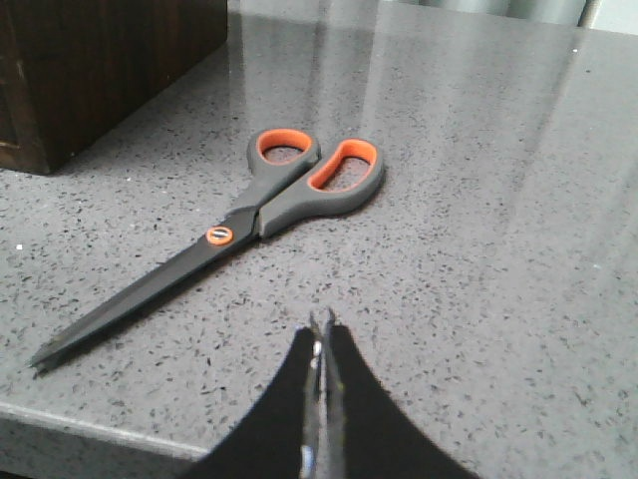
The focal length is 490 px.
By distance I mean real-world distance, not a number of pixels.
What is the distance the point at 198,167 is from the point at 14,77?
0.296 ft

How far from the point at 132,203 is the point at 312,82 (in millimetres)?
202

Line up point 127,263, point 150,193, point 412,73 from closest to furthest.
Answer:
point 127,263, point 150,193, point 412,73

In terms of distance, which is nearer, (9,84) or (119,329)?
(119,329)

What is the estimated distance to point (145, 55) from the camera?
30.8 centimetres

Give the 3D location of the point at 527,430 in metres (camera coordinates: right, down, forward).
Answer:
(0.063, 0.062, 0.152)

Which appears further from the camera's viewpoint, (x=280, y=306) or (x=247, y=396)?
(x=280, y=306)

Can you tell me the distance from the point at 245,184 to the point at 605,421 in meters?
0.184

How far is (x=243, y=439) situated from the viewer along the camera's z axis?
0.234 ft

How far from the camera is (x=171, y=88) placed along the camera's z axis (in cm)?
34.6

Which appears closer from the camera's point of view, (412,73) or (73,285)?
(73,285)

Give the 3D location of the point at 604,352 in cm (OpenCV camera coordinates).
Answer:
(10.3, 4.5, 18.0)

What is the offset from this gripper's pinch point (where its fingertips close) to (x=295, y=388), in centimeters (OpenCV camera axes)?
(-0.5, -0.4, -3.2)

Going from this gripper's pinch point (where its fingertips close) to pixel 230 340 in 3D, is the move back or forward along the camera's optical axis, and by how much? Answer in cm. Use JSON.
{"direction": "forward", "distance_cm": 5.3}

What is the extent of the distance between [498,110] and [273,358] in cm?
28.8

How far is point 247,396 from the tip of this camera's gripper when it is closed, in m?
0.048

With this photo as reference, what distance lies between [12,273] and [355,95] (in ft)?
0.861

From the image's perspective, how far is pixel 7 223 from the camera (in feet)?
0.693

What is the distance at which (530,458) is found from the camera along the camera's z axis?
5.68 inches

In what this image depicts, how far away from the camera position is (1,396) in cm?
14.7

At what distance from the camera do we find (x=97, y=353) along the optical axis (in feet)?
0.527

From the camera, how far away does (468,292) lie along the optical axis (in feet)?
0.658

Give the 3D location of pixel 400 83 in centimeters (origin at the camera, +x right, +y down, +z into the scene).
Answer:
(6.3, -12.0, 40.1)

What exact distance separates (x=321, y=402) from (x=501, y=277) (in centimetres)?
13.8

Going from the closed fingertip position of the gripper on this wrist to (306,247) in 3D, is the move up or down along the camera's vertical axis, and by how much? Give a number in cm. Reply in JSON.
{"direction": "up", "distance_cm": 2.4}

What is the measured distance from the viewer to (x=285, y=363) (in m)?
0.094

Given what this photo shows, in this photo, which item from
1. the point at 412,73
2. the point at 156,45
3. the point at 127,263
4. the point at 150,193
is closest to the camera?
the point at 127,263
